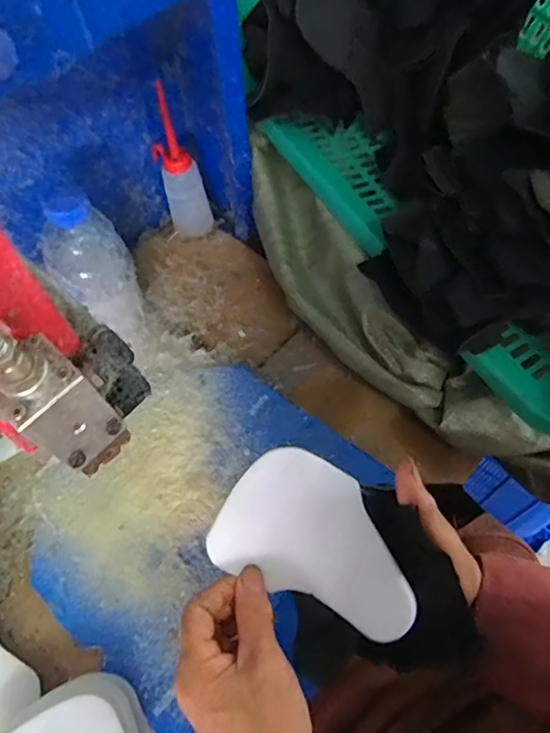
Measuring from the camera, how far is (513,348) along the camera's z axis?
18.78 inches

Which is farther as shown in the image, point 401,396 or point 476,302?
point 401,396

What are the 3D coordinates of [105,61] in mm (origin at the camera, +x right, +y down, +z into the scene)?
(-166, -298, 503)

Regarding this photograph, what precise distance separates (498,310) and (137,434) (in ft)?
1.222

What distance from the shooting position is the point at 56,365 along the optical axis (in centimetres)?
22.6

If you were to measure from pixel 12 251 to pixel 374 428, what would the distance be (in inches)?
16.33

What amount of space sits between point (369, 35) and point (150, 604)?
632mm

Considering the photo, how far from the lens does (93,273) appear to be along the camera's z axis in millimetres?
525

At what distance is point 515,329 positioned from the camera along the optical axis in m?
0.486

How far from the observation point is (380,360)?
1.729 feet

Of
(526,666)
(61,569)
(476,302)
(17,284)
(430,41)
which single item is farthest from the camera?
(430,41)

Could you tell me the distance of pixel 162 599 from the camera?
0.467 m

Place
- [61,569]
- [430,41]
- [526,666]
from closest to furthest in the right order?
[526,666]
[61,569]
[430,41]

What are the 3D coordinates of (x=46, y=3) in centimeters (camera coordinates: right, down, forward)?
(-14.8, -23.6, 33.5)

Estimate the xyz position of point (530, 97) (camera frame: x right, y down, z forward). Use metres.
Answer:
(0.220, -0.231, 0.442)

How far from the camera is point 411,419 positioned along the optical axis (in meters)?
0.539

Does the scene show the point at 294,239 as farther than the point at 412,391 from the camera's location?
Yes

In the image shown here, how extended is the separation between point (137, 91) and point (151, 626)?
535 mm

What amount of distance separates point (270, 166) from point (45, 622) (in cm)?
53.0

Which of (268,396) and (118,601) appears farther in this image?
(268,396)

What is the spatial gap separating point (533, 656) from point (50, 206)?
527mm

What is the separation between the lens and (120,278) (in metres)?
0.538

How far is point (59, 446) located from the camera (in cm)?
24.1
